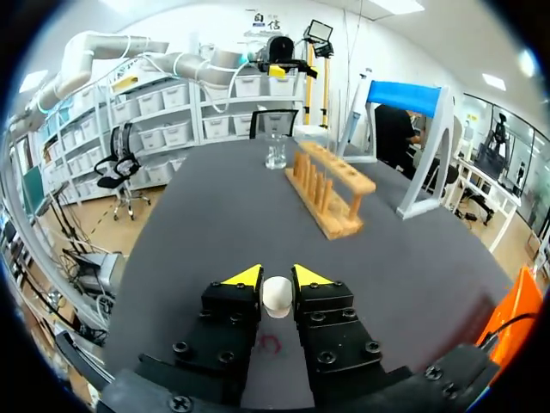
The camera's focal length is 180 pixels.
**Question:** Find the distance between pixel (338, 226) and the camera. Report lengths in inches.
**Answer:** Somewhere near 10.6 inches.

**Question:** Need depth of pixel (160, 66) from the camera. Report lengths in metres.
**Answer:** Roughly 0.442 metres.

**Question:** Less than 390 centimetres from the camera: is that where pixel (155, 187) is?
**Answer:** Yes

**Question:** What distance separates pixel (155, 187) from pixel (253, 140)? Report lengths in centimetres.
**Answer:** They're about 200.2 centimetres apart.

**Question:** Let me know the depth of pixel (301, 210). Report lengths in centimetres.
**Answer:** Depth: 32.8 centimetres.

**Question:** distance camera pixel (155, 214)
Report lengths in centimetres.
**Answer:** Maybe 31.1 centimetres.

